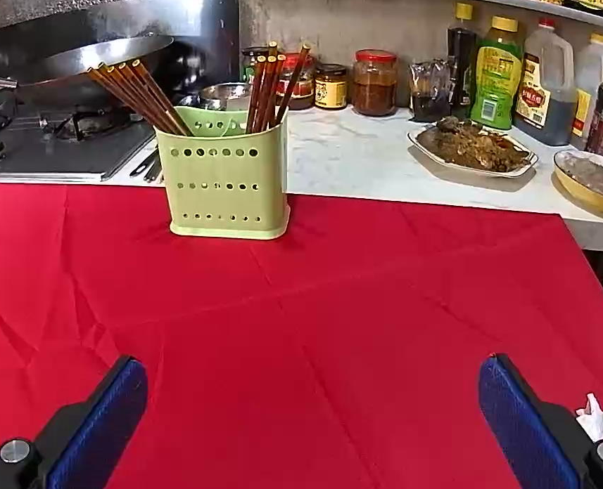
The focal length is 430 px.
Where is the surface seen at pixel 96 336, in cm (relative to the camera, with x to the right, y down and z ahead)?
(-19.6, 8.8, 37.6)

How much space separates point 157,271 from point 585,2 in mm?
864

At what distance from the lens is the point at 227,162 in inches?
17.75

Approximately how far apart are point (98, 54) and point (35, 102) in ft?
0.859

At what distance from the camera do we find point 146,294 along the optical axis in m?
0.425

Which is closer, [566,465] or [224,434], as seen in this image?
[566,465]

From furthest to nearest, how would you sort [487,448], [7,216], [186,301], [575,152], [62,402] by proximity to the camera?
[575,152]
[7,216]
[186,301]
[62,402]
[487,448]

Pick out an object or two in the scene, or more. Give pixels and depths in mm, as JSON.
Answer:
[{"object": "red tablecloth", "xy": [306, 360], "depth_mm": 362}, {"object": "light green perforated utensil holder", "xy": [226, 182], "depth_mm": 465}, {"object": "crumpled tissue", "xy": [592, 416], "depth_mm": 264}]

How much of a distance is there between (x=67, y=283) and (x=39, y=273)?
0.165ft

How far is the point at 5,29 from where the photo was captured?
0.888 meters

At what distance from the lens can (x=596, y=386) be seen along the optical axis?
31.4 centimetres

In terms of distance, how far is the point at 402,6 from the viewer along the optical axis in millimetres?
792

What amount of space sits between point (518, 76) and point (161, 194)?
72.8 centimetres

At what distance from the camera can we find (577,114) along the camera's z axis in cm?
74.9

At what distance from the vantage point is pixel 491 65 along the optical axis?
2.548 feet

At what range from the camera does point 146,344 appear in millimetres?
371

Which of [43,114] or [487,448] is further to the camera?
[43,114]

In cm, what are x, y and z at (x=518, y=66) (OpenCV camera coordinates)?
(44.5, -36.7, 75.7)
